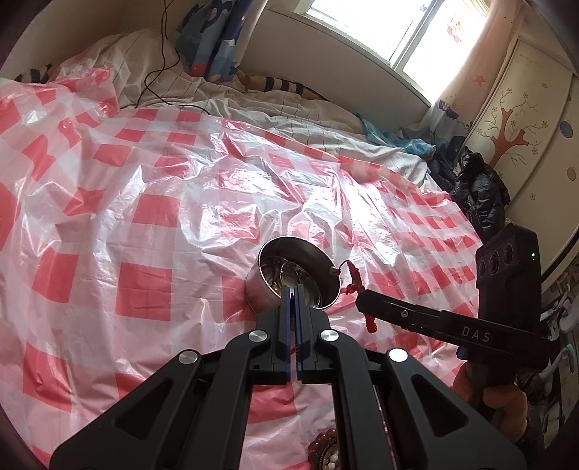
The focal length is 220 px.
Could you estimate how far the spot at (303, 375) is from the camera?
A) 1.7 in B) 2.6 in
B

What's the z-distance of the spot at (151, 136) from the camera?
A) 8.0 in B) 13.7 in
B

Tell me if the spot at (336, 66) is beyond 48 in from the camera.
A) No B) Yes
A

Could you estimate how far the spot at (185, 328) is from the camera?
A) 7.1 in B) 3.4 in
A

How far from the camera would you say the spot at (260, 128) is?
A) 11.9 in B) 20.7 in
B

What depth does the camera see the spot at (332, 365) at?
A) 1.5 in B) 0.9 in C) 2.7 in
C

